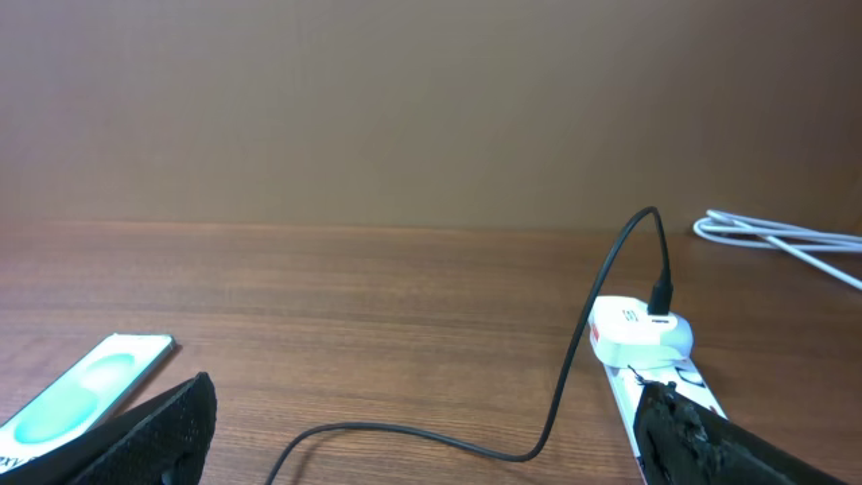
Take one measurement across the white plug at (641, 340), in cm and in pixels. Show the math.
Real size ≈ 5.3 cm
Opposite edges: (641, 302), (641, 368)
Size in the image = 368 − 302 = 66 px
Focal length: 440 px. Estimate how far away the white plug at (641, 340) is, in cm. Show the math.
Depth = focal length × real size / size in the image = 440 × 5.3 / 66 = 35.3 cm
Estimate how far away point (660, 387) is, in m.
0.088
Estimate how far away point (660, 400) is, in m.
0.086
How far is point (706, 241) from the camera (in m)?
0.595
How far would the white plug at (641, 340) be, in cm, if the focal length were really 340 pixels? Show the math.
Depth = focal length × real size / size in the image = 340 × 5.3 / 66 = 27.3 cm
